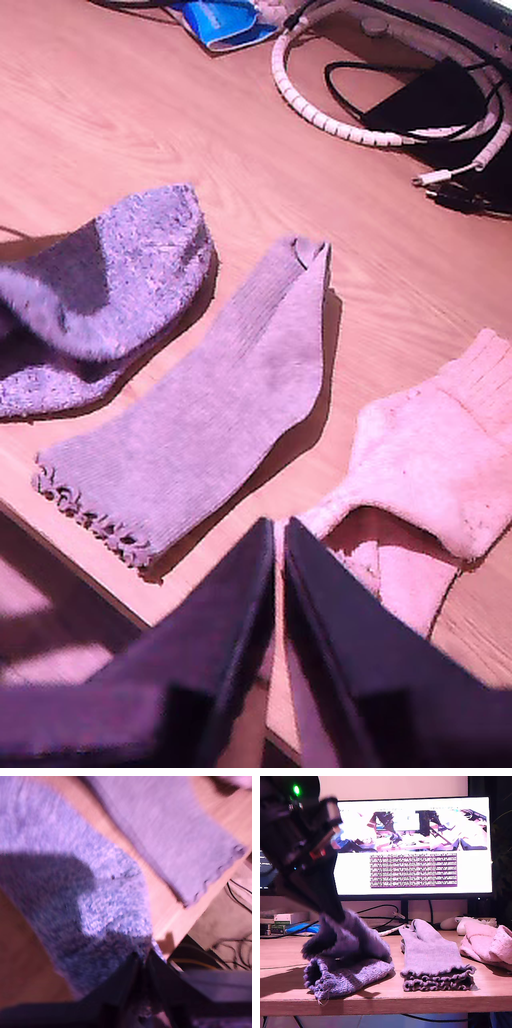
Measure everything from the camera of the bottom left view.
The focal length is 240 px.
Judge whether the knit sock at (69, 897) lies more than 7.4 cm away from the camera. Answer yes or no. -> yes
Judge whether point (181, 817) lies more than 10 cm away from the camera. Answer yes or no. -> yes
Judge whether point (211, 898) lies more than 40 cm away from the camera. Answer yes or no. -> no
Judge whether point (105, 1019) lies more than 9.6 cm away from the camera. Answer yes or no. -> no
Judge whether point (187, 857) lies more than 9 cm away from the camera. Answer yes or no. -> yes
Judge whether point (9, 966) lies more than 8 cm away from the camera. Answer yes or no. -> yes
